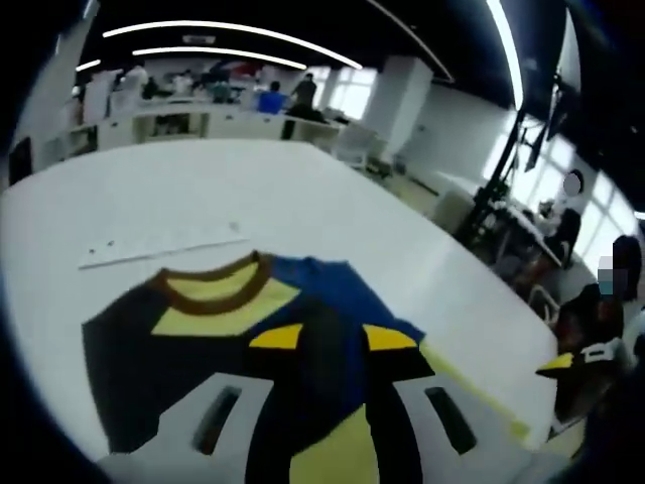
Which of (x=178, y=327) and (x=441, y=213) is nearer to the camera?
(x=178, y=327)

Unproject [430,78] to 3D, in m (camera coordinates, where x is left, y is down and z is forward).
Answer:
(-2.079, -3.289, 3.163)

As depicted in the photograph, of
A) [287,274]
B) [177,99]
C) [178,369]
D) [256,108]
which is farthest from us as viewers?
[177,99]

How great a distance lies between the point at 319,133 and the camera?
271.4 cm

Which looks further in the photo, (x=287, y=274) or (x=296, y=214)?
(x=296, y=214)

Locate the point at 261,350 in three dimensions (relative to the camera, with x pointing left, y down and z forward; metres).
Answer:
(0.031, 0.051, 0.083)

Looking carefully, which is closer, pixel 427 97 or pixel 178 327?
pixel 178 327

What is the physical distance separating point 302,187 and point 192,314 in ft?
1.24

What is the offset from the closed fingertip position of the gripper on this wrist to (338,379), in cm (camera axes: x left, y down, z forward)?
(-0.9, 7.1, 3.0)

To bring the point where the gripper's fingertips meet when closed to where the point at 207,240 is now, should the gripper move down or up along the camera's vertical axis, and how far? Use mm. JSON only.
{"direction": "up", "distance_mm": 46}

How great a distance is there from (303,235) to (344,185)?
295 mm

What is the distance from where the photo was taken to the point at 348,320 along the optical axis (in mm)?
212

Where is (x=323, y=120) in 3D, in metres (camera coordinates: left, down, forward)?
(0.088, -1.409, 2.322)

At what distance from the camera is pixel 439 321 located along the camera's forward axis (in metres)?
0.25

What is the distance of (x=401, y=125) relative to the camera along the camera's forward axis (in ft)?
11.78

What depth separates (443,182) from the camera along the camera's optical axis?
184.4 centimetres

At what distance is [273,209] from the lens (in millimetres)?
363

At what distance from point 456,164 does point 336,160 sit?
385.3 centimetres

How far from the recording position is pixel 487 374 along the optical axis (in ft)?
0.59

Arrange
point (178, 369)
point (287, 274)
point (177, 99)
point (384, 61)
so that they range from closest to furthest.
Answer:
point (178, 369)
point (287, 274)
point (177, 99)
point (384, 61)

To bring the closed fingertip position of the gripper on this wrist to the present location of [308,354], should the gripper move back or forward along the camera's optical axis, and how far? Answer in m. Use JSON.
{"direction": "forward", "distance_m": 0.043}

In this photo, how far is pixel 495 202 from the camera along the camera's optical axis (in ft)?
1.65

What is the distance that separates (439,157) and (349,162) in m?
2.56

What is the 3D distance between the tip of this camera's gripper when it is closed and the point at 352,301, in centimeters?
11.5

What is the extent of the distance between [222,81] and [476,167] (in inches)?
239.98

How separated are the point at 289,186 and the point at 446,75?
177.15 inches

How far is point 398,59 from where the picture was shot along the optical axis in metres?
3.06
